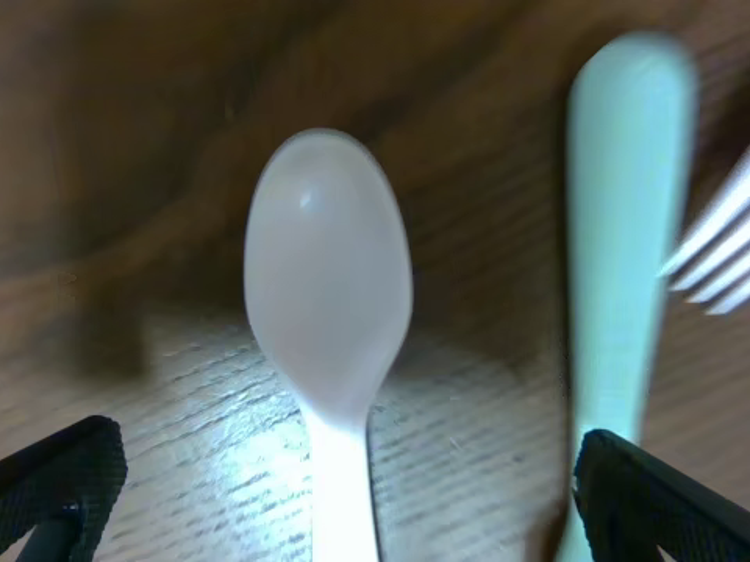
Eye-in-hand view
Robot, how far forward along the gripper's axis is the white plastic spoon at pixel column 327, row 273 from your fingertips? Roughly is fine. Use a full sentence.
Counting only the direction the gripper points, the white plastic spoon at pixel column 327, row 273 is ahead of the jaw tips by 21 mm.
Sideways move to line up with the white plastic spoon at pixel column 327, row 273, please. Roughly is fine. Use a full sentence.
Laterally, the white plastic spoon at pixel column 327, row 273 lies away from the gripper tips by 4 mm to the left.
The white plastic spoon at pixel column 327, row 273: how far above or below the gripper axis, as the wrist camera sees it? Roughly is fine. Use a full sentence.
In the eye-in-hand camera, the up/down gap between the gripper's aim and the white plastic spoon at pixel column 327, row 273 is 30 mm up.
